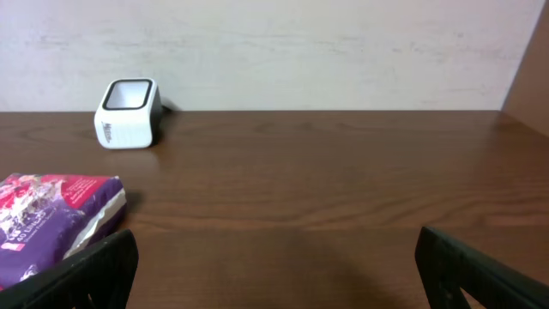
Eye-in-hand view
The surface at (472,153) or the surface at (491,68): which one is nearer the camera? Format: JSON
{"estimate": "surface at (472,153)"}
The surface at (353,162) or the surface at (242,86): which one is nearer the camera? Format: JSON
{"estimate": "surface at (353,162)"}
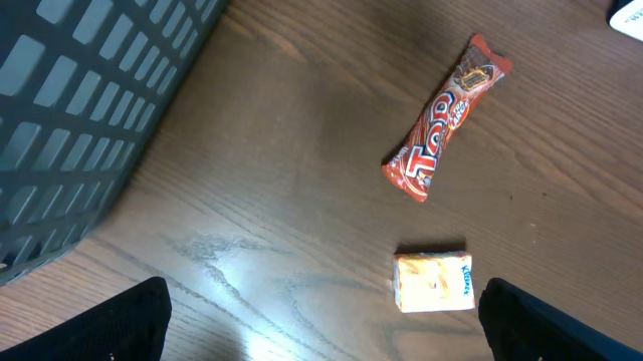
The surface at (450,199) or the surface at (35,138): which one is nearer the camera? Format: JSON
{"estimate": "surface at (35,138)"}
